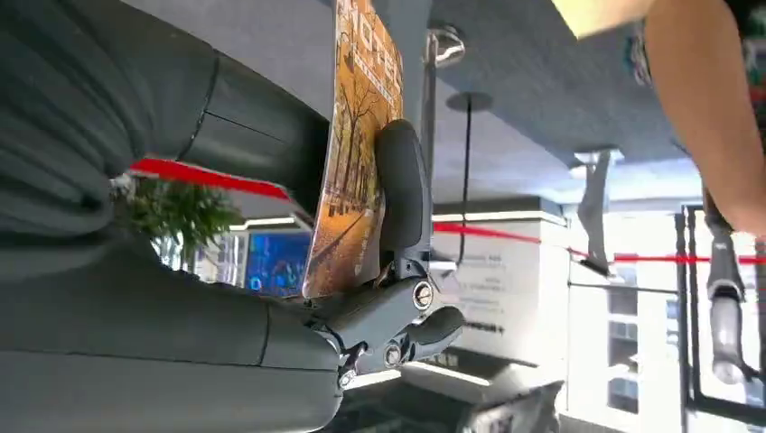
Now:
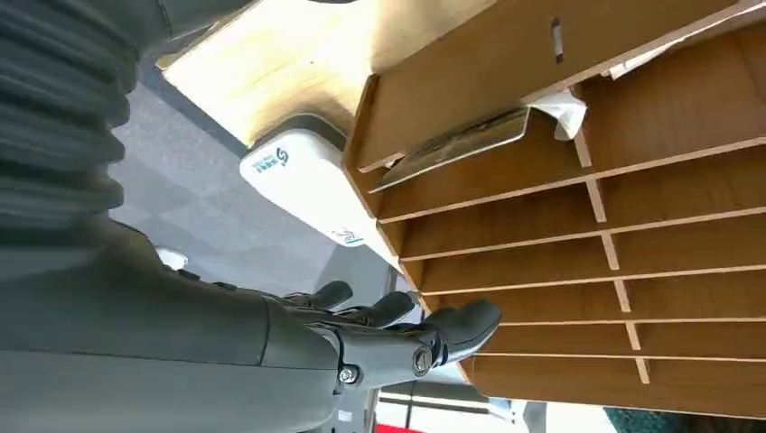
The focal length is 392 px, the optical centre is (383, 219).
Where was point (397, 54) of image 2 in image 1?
out of view
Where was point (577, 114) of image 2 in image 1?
out of view
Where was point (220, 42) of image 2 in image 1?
out of view
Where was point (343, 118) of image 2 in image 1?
out of view
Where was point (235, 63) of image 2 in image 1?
out of view
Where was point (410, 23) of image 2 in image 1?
out of view
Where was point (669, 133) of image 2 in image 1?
out of view
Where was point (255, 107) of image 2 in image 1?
out of view
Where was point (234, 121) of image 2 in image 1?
out of view
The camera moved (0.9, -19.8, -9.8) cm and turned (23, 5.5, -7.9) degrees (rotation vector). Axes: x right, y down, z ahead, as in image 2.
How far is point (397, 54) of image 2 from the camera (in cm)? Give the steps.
Match in image 1: out of view, so can't triangulate
Depth ≈ 21.0 cm
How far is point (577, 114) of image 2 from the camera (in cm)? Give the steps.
Match in image 1: out of view, so can't triangulate
Depth ≈ 13.0 cm
